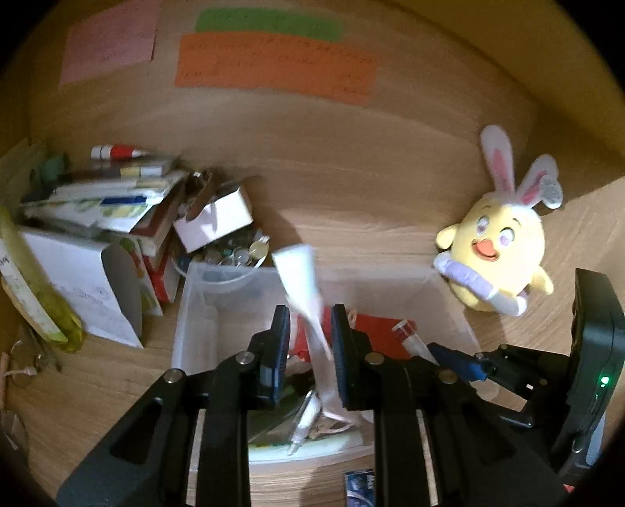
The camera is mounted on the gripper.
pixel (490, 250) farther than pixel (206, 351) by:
0.070 meters
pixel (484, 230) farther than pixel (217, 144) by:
0.045 meters
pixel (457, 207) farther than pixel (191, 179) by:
0.107 meters
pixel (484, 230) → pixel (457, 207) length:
0.083 meters
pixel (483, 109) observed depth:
0.228 meters
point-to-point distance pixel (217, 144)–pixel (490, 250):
0.364 meters
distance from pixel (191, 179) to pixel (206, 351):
0.183 meters
